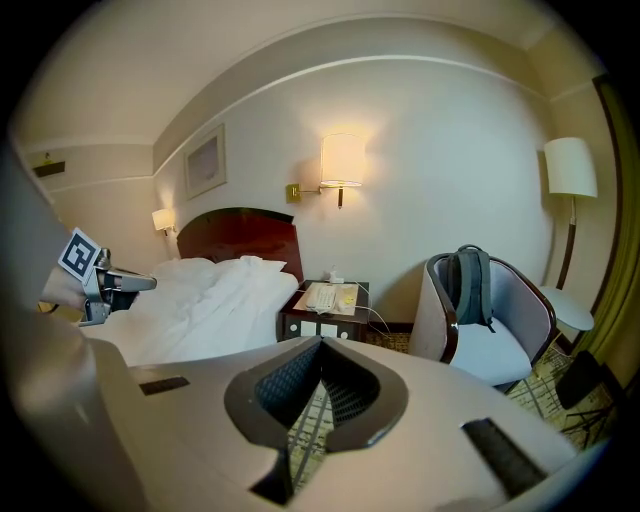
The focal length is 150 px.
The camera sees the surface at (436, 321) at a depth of 21.3 inches.
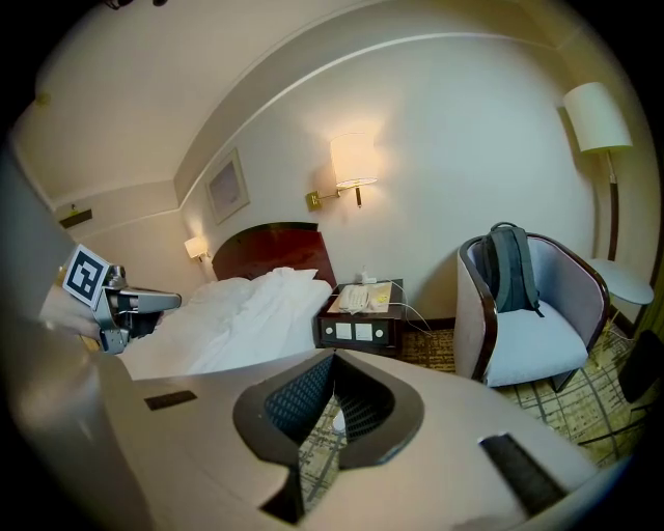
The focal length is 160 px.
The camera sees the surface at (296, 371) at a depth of 2.8 inches.
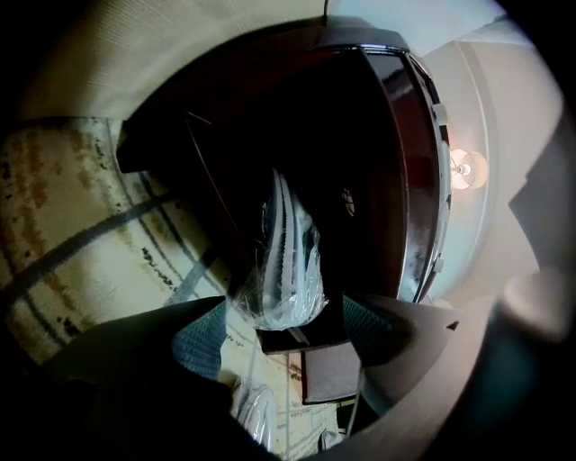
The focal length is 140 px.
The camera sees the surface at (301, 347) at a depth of 9.8 inches.
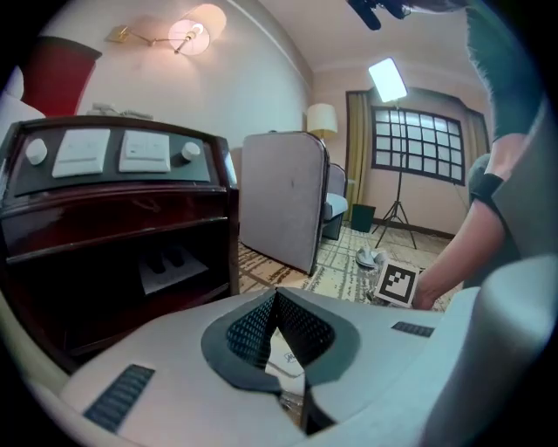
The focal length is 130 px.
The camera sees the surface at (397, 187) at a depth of 67.1 inches.
